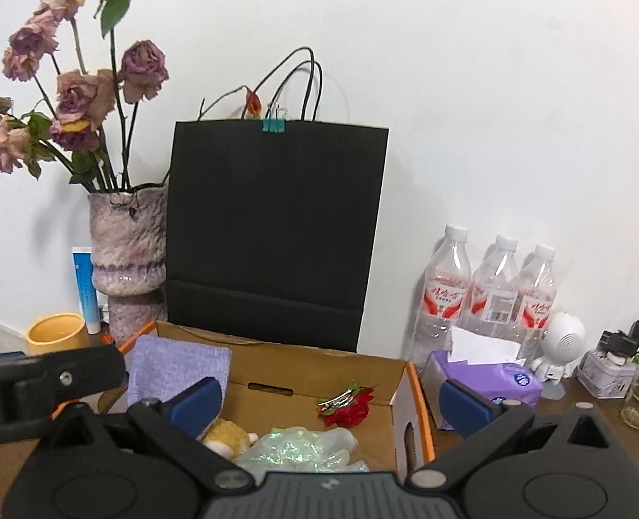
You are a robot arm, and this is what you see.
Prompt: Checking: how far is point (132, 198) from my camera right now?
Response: 38.7 centimetres or so.

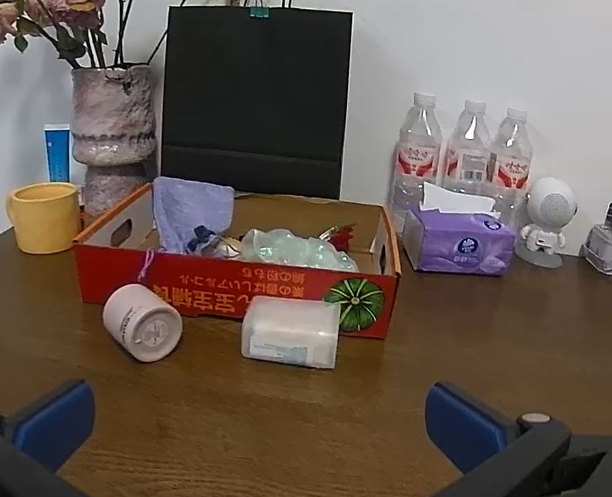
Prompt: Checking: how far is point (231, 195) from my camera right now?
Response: 60.4 centimetres or so.

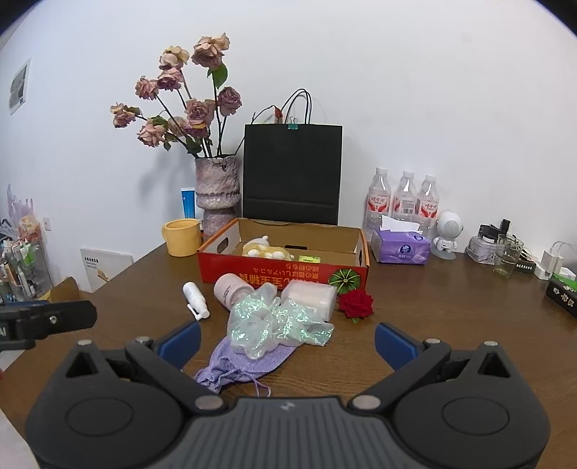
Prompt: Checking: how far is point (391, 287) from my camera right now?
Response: 53.4 centimetres or so.

